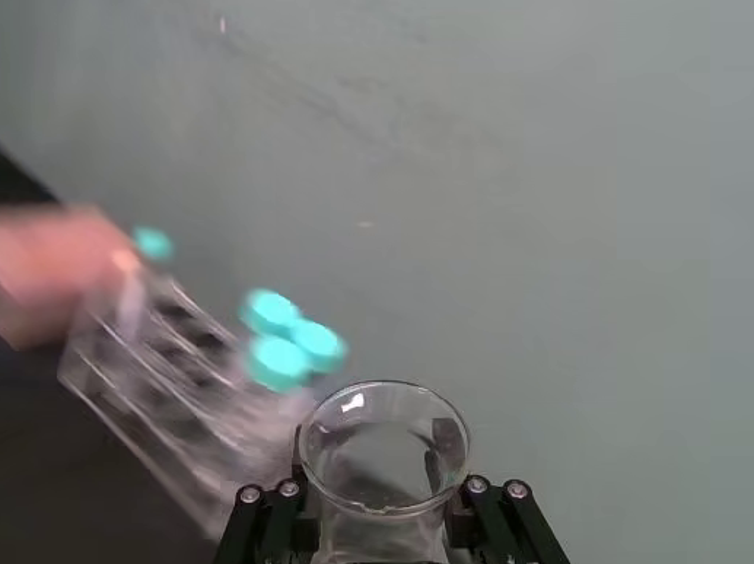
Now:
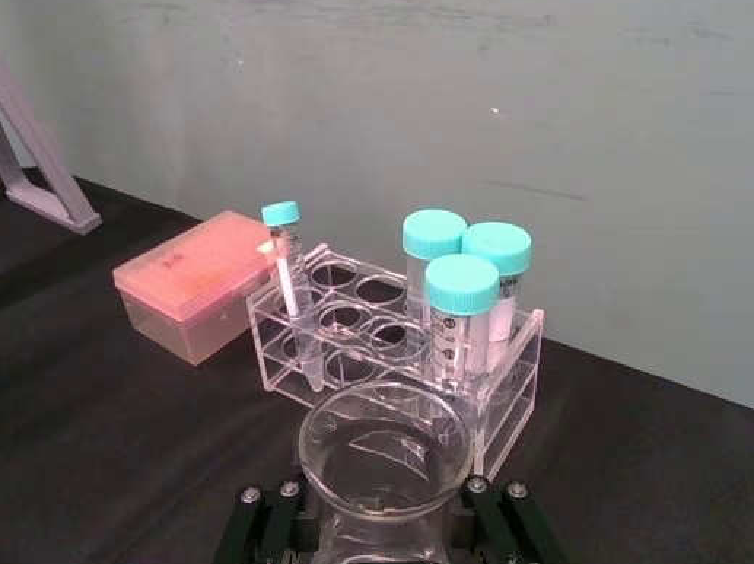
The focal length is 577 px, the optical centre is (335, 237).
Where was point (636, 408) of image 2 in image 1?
hidden
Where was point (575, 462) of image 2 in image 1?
hidden
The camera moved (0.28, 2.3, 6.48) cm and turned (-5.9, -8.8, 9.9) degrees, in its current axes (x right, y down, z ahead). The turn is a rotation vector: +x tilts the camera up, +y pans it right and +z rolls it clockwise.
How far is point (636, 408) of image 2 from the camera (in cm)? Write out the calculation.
In image 1: hidden, so can't triangulate
Estimated depth ~ 34.0 cm
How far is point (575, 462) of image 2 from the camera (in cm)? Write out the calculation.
In image 1: hidden, so can't triangulate
Estimated depth ~ 31.8 cm
